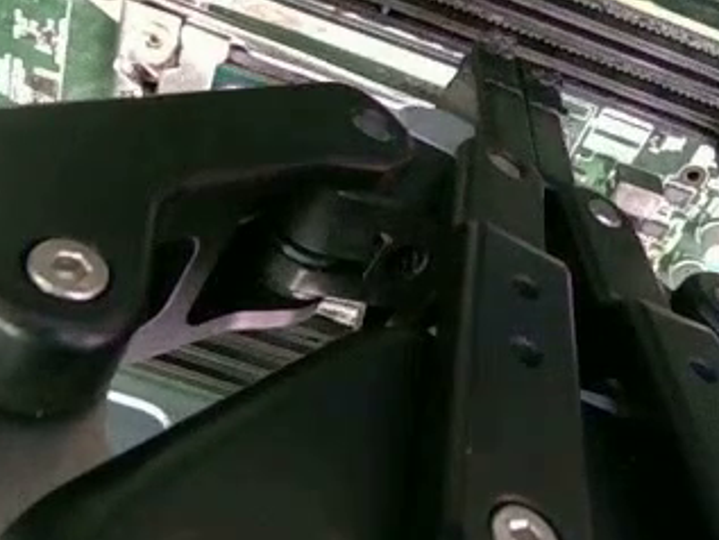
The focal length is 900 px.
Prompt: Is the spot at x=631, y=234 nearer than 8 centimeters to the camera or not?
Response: no

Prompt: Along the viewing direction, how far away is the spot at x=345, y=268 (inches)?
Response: approximately 4.4 inches

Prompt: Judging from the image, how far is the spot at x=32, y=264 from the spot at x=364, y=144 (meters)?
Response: approximately 0.046 meters

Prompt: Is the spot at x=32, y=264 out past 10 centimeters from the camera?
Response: no

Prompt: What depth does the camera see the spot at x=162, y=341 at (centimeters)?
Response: approximately 9.7 centimeters

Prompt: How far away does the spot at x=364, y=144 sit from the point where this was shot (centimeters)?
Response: approximately 10.8 centimeters

